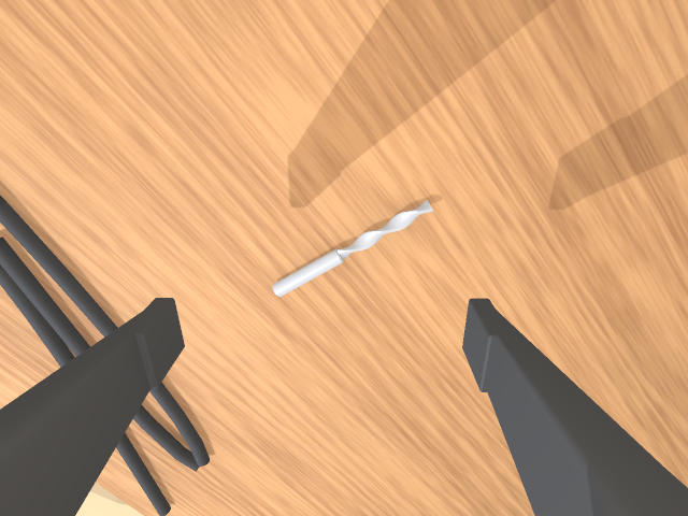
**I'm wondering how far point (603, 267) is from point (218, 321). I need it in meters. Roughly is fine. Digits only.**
0.17

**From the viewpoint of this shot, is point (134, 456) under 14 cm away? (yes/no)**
no

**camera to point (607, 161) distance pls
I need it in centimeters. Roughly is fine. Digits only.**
14

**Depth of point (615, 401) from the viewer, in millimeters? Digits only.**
183

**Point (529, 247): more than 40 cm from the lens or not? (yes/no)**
no

